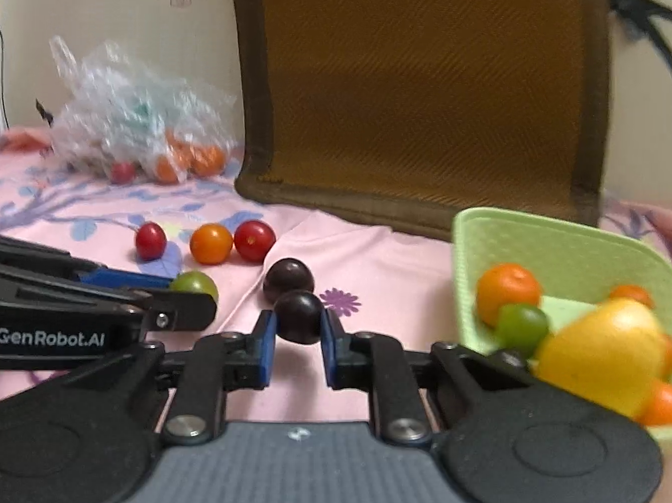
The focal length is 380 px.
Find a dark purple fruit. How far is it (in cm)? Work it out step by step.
Position in the image: (299, 315)
Opposite edges: (294, 342), (301, 290)
Size in the image = sqrt((301 - 294)^2 + (342 - 290)^2) = 52 px
Real size: about 2.0 cm
Depth = focal length * real size / size in the image = 380 * 2.0 / 52 = 14.6 cm
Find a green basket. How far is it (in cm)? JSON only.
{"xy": [556, 250], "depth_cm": 21.4}
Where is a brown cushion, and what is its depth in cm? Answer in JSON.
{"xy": [426, 74], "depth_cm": 31.8}
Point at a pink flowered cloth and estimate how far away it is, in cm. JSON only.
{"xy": [380, 260], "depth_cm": 26.3}
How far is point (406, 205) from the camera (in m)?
0.333
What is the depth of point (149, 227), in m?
0.258
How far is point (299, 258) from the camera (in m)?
0.264
